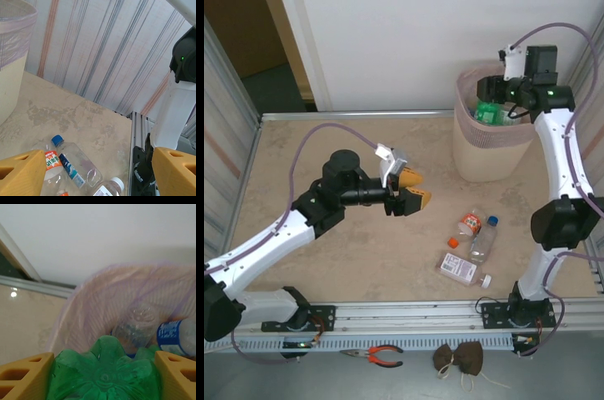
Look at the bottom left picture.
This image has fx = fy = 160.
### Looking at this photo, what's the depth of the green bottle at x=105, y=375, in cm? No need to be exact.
It's roughly 8 centimeters from the lens.

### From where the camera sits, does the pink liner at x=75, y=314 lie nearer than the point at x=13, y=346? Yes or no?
Yes

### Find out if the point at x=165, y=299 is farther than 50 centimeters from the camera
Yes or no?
No

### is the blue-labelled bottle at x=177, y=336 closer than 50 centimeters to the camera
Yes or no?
Yes

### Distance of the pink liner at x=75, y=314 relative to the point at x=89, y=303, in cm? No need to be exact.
I'd say 3 centimeters.

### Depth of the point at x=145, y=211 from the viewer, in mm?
Around 335 millimeters.

